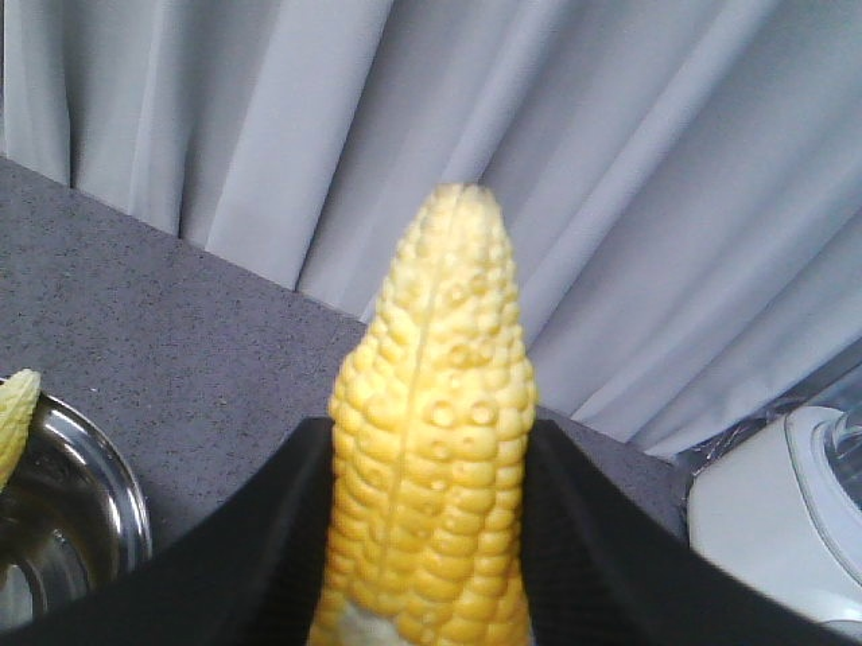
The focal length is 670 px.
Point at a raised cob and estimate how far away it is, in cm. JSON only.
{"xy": [434, 405], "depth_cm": 10.6}
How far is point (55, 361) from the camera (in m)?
0.539
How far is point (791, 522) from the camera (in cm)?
53.6
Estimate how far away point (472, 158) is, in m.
0.552
